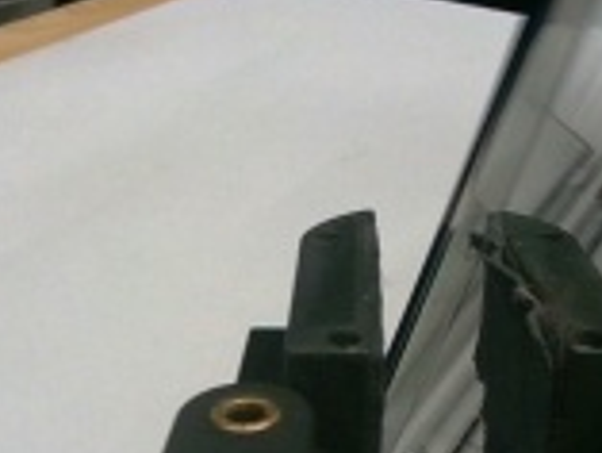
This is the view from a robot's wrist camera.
**Estimate the camera's range to point (600, 335). Measure in centimeters.**
About 7 cm

**Can you tell how far point (534, 316) is from the camera (centimeters)?**
About 8 cm

**How far does point (155, 9) lie from the point of view of this shot (centimeters)?**
About 55 cm

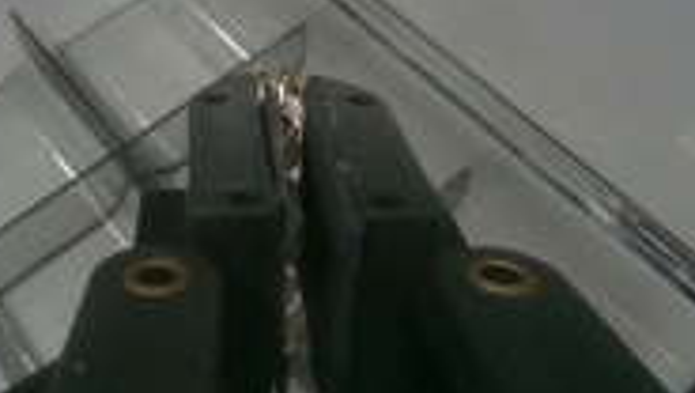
**Estimate the camera's range to the tray near (24, 149). Measure in centimeters.**
About 22 cm

**Can you tell how far point (81, 202) is from the camera (centimeters)?**
About 21 cm

**How far does point (681, 32) lie from the point of view of this shot (centimeters)?**
About 25 cm

